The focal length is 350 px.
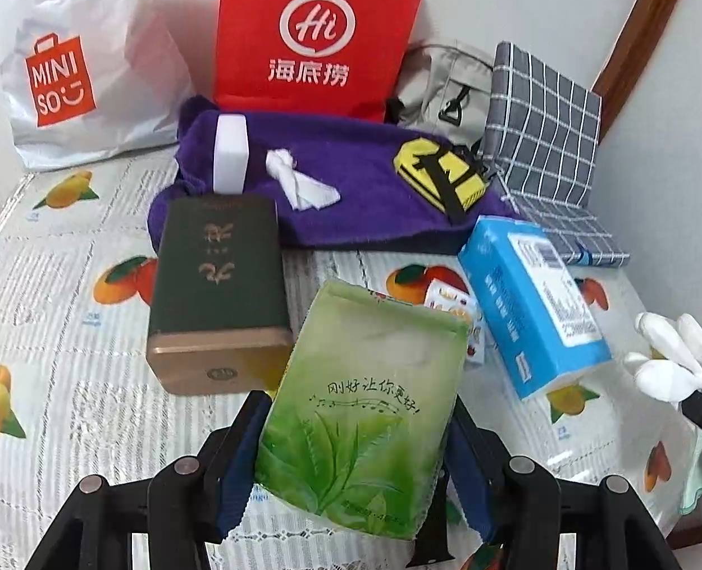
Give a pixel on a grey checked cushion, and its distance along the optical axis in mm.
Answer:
(545, 133), 408 mm

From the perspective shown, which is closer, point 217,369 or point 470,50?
point 217,369

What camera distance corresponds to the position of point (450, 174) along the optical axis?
384mm

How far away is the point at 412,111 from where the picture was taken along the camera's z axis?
0.451m

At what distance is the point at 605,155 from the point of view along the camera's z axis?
570mm

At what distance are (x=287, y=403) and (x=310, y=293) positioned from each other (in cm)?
17.4

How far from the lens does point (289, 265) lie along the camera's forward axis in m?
0.281

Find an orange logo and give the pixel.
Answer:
[77, 72]

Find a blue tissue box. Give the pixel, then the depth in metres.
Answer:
(534, 302), 0.242 metres

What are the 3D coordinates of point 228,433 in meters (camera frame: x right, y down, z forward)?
(-0.035, 0.042, 0.087)

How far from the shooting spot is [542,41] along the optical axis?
1.453ft

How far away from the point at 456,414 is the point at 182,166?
30.0cm

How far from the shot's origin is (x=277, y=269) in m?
0.198

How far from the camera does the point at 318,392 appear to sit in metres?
0.099

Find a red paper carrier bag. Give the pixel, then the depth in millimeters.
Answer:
(313, 27), 313 millimeters

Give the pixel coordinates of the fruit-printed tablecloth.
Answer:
[49, 369]

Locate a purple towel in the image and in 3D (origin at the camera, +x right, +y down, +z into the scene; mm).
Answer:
[359,189], at (9, -102, 361)

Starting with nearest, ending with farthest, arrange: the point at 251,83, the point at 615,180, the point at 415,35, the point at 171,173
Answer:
the point at 171,173 → the point at 251,83 → the point at 415,35 → the point at 615,180

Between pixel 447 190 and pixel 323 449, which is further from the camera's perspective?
pixel 447 190

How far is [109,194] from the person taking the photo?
286 millimetres

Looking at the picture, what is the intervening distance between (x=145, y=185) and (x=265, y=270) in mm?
224

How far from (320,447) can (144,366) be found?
170 millimetres

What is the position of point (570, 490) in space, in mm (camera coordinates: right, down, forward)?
(56, 51, 62)
